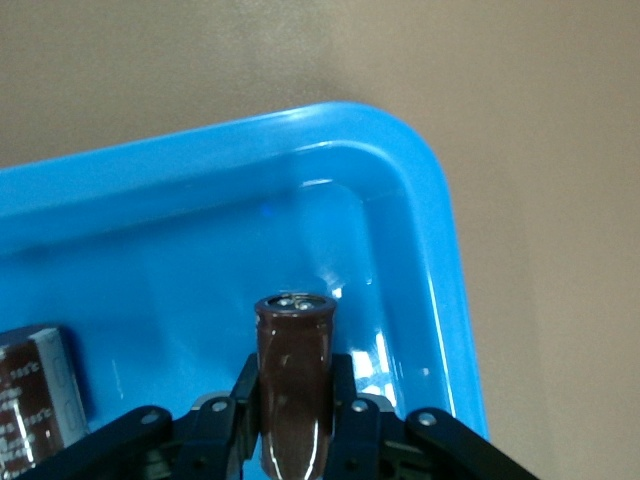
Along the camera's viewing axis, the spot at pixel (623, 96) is 0.160 m out.
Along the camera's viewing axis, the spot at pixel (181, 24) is 0.139 m out.
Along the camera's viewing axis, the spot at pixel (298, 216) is 0.151 m out.
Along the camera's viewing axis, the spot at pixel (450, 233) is 0.128 m out.
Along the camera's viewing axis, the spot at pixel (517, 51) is 0.153 m out.
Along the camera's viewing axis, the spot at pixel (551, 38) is 0.154 m out.
